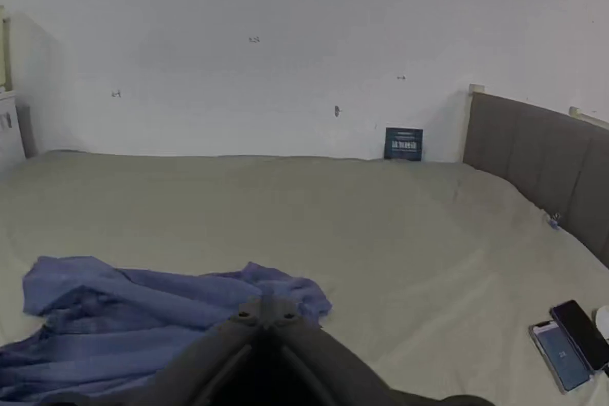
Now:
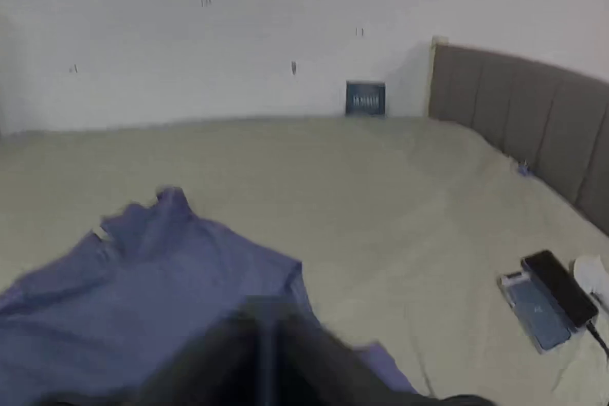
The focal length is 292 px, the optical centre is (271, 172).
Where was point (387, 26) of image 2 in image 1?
[426, 72]
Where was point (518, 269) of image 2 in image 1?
[547, 318]
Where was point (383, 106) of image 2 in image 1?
[420, 152]
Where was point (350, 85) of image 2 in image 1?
[389, 130]
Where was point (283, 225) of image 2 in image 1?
[340, 274]
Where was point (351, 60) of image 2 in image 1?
[390, 106]
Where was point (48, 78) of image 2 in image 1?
[89, 99]
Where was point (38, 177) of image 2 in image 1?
[83, 202]
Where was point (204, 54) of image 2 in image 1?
[249, 91]
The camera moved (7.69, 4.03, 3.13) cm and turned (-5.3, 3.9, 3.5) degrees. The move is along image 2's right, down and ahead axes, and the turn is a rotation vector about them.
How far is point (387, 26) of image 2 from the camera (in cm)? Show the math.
Same point in image 1: (426, 72)
Lens distortion: too large to triangulate
Depth by eye: about 104.3 cm
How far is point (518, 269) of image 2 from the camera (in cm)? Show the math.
Same point in image 1: (547, 318)
Lens distortion: too large to triangulate
Depth by eye: about 33.2 cm
